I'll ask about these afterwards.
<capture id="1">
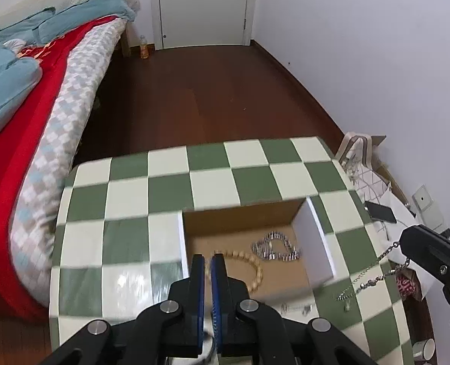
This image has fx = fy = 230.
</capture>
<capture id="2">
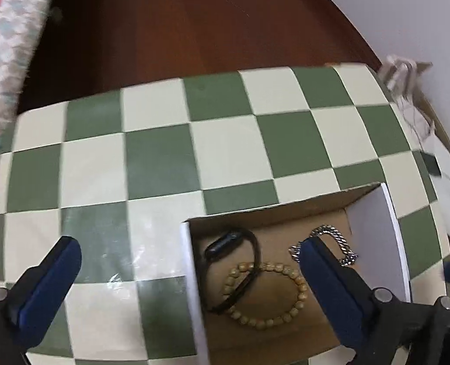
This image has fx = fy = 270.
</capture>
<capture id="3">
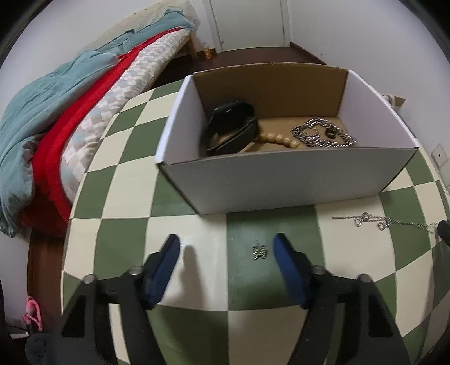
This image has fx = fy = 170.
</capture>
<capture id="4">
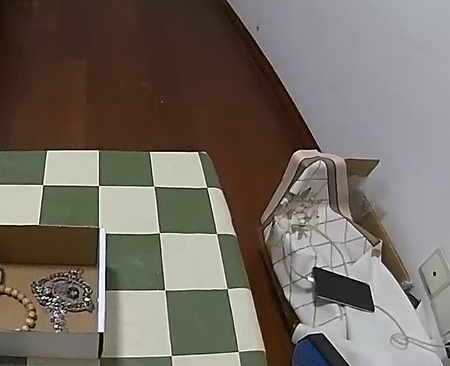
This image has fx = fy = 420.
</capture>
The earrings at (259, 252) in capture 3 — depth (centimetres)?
12 cm
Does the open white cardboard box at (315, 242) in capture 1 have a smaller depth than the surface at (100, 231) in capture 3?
no
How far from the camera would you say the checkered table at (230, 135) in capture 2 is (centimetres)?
29 cm
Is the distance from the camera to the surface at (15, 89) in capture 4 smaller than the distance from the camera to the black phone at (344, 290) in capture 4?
no
